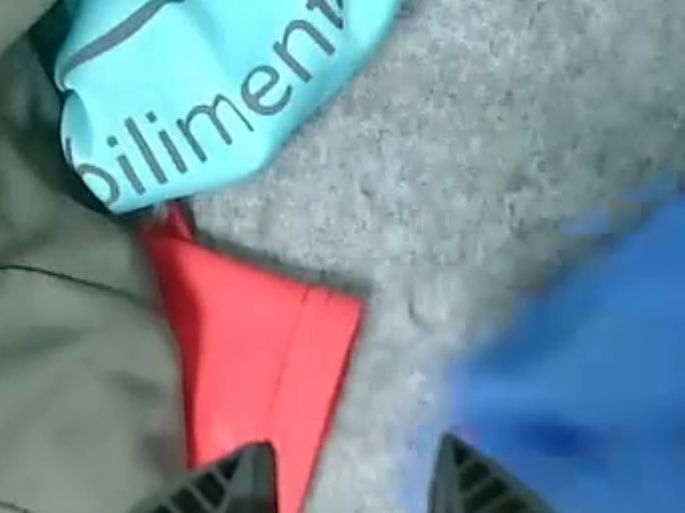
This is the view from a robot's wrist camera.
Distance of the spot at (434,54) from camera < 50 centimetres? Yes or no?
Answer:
yes
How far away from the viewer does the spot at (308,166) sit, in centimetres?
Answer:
24.9
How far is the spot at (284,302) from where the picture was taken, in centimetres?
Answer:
23.4
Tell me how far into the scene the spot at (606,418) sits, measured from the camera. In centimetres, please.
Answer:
22.3
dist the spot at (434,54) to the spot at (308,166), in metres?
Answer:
0.044
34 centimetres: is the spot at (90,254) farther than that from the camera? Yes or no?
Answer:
no
